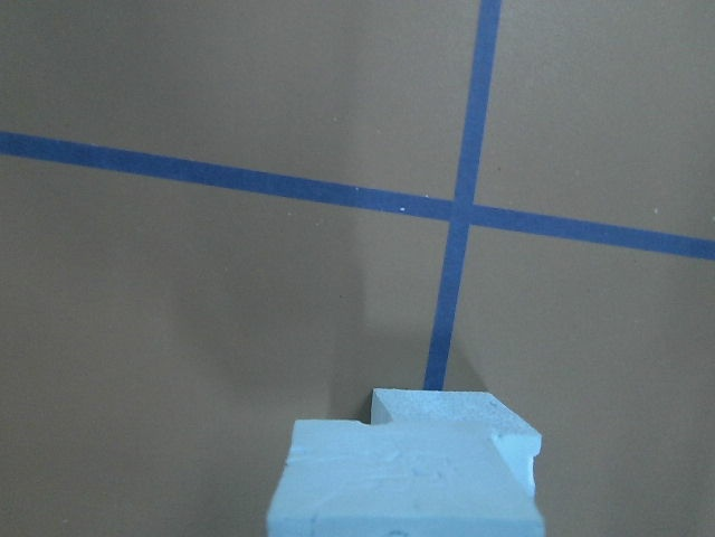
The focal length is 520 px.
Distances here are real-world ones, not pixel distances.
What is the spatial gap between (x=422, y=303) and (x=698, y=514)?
192mm

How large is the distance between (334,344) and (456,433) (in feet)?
0.371

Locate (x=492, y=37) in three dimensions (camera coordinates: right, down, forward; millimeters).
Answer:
(64, -110, 245)

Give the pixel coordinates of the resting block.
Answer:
(454, 405)

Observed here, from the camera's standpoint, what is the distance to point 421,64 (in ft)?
0.797

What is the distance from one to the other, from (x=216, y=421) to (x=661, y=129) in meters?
0.261

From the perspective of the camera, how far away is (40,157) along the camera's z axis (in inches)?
9.04

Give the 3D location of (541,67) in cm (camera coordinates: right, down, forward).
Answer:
(8.8, -9.7, 24.9)

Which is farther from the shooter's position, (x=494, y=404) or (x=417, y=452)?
(x=494, y=404)

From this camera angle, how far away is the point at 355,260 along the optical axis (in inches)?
9.75

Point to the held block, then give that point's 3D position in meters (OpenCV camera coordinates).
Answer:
[407,482], at (0.011, 0.048, 0.118)

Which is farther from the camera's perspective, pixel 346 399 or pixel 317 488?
pixel 346 399

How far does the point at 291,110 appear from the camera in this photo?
0.784 feet

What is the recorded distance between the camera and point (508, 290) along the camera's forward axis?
0.256 meters

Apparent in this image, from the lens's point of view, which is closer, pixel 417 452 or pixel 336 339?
pixel 417 452

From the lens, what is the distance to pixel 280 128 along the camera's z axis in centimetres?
23.9

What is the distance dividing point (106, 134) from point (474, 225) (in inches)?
6.87

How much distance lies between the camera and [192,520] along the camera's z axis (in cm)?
25.1

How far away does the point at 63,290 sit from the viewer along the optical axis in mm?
235
